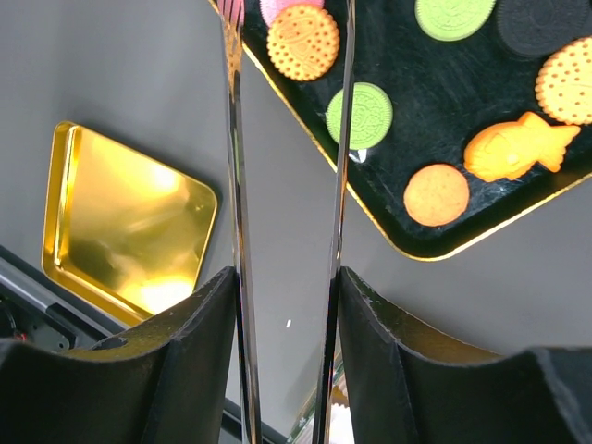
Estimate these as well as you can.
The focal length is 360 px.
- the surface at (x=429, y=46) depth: 23.3 centimetres
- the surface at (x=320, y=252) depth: 29.8 centimetres
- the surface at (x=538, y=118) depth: 21.5 centimetres
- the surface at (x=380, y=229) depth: 25.4 centimetres
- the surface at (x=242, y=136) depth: 29.0 centimetres
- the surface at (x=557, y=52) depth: 20.7 centimetres
